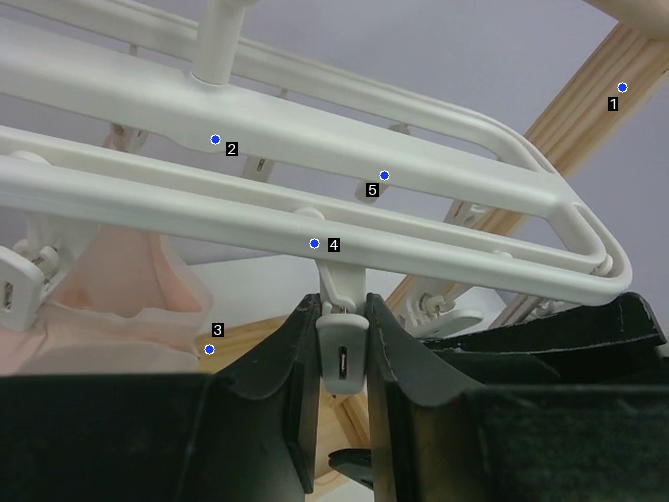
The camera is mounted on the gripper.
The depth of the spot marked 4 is 11.7 centimeters.
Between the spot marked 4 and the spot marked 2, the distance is 5.0 centimeters.
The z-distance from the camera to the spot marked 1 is 26.4 centimeters.
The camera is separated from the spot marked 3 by 55.4 centimeters.
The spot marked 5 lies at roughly 16.0 centimeters from the camera.
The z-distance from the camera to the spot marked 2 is 13.3 centimeters.
